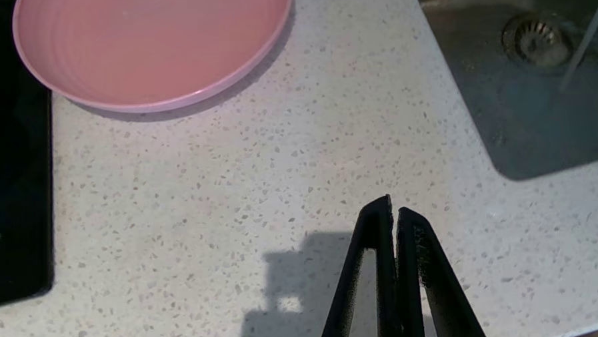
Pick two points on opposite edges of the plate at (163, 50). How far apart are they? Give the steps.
True size ≈ 18.0 cm
Opposite edges: (17, 50), (270, 50)
Apparent size = 270 - 17 = 253 px
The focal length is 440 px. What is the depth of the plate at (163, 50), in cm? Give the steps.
Distance = focal length * true size / apparent size = 440 * 18.0 / 253 = 31.3 cm
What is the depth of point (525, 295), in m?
0.26
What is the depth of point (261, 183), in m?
0.29
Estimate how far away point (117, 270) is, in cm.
26.8
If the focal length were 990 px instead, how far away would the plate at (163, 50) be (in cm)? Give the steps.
Distance = focal length * true size / apparent size = 990 * 18.0 / 253 = 70.4 cm
